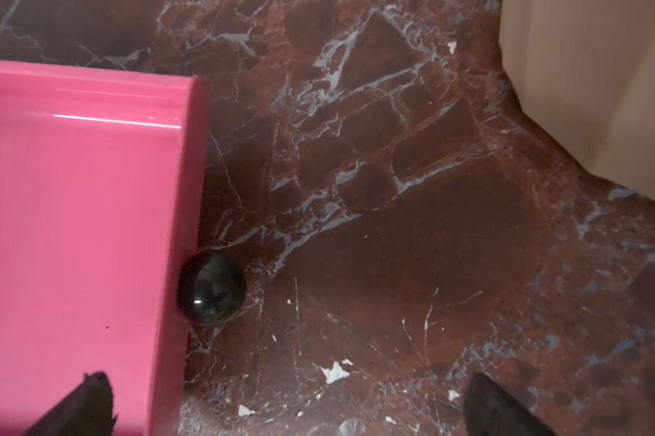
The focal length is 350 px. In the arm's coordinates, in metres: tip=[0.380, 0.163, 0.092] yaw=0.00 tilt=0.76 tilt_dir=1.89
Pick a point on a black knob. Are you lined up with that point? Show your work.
Black knob: pixel (211, 288)
Going straight down, the gripper lands at: (334, 342)
Offset right in the image ≈ -0.042 m
Offset up in the image ≈ 0.024 m
Image right, in the arm's axes = (cos(yaw), sin(yaw)) = (cos(0.00), sin(0.00)) = (1.000, 0.000)
Image up, in the arm's axes = (-sin(yaw), cos(yaw)) = (0.000, 1.000)
Move = offset right * image right + offset up * image up = -0.042 * (1.000, 0.000) + 0.024 * (0.000, 1.000) = (-0.042, 0.024) m
Goal = tip + move = (0.380, 0.163) + (-0.042, 0.024) = (0.338, 0.187) m
Distance to move = sqrt((-0.042)^2 + 0.024^2) = 0.048 m
Lined up (within 0.02 m)? 0.048 >= 0.02, so no
